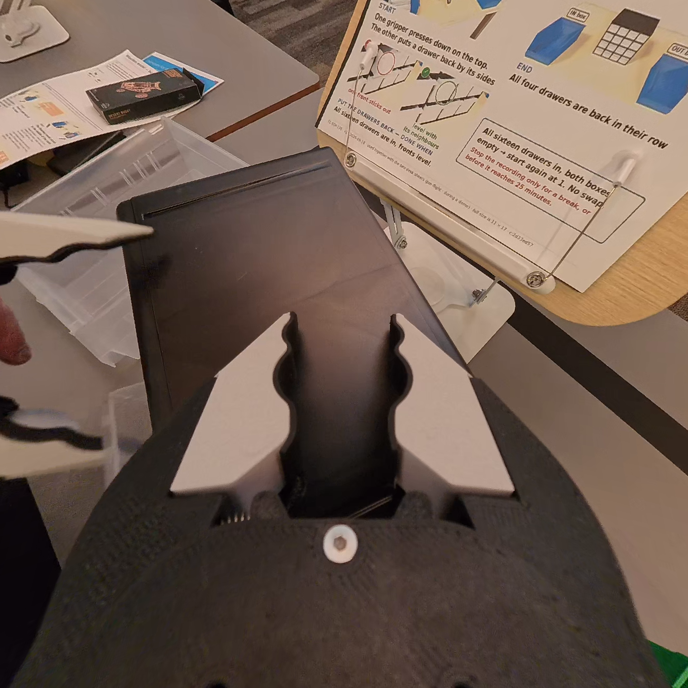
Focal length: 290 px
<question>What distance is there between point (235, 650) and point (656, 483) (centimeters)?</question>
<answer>Looks like 47.0 cm.</answer>
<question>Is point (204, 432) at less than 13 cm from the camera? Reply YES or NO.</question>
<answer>YES.</answer>
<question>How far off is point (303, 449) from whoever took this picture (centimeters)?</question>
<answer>Point (303, 449) sits about 13.5 cm away.</answer>
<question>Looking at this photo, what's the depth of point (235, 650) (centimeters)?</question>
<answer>Close to 3.9 cm.</answer>
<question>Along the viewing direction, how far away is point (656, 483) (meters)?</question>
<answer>Looks like 0.319 m.</answer>
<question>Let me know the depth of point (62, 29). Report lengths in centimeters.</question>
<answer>Point (62, 29) sits about 69.8 cm away.</answer>
